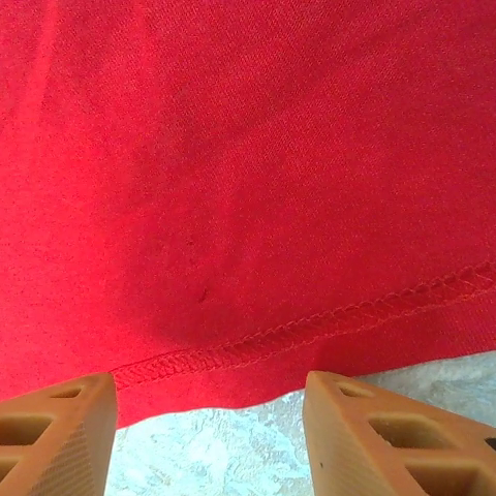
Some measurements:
In the image, should the stitched hem at pixel (x=485, y=278) move up or down to reach the red cloth at pixel (x=205, y=200)?
up
Say the stitched hem at pixel (x=485, y=278) slides left. Does it end up farther from the gripper?
no
Which way, left or right, should the red cloth at pixel (x=205, y=200) be dragged across the image to reach the stitched hem at pixel (x=485, y=278)?
right
